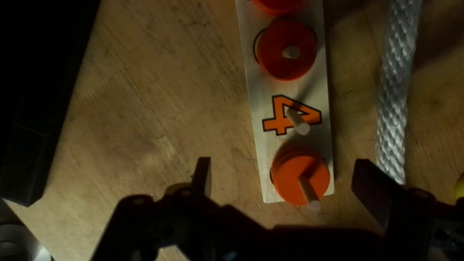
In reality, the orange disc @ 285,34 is 4 cm wide.
